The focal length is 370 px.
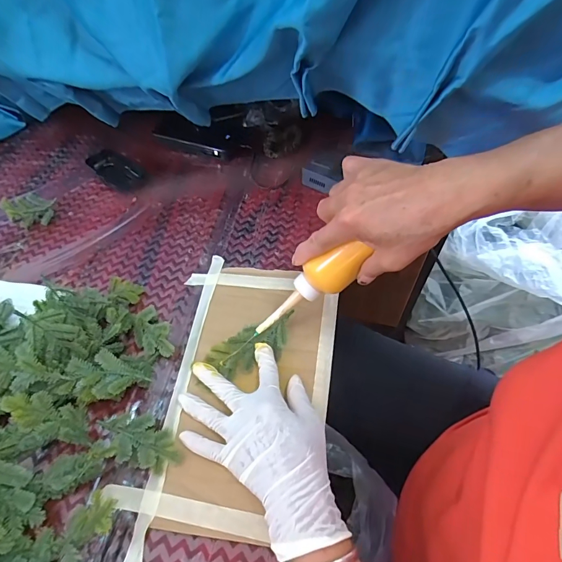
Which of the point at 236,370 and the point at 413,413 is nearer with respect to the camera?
the point at 236,370

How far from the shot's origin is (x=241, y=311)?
45.8 cm

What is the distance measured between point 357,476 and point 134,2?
659 mm

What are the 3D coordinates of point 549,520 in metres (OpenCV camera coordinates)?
(0.154, 0.137, 0.212)

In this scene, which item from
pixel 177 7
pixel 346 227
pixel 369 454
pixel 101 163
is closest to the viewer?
pixel 346 227

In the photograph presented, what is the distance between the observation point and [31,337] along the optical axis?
36.7cm

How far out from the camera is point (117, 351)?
42.8 centimetres

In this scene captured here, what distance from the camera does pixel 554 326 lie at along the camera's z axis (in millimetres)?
783

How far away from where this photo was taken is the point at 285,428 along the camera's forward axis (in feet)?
1.06

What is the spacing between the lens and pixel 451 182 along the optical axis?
11.17 inches

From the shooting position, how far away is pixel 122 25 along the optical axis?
1.411 feet

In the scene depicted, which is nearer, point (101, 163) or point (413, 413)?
point (413, 413)

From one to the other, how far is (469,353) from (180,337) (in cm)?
69.1

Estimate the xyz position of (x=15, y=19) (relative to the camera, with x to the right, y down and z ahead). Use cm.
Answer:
(-34.2, -33.7, 47.8)

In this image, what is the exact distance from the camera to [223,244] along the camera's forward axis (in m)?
0.53

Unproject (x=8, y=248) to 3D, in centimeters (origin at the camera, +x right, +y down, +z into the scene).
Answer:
(-39.1, -4.7, 53.4)

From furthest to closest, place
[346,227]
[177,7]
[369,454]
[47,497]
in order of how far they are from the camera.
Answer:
1. [369,454]
2. [177,7]
3. [47,497]
4. [346,227]

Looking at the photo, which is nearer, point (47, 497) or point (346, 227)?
point (346, 227)

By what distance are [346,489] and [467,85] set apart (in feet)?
1.99

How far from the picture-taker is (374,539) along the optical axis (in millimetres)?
502

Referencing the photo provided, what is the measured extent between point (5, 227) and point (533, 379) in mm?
679

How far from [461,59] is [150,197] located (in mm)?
455

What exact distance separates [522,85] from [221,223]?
411 millimetres
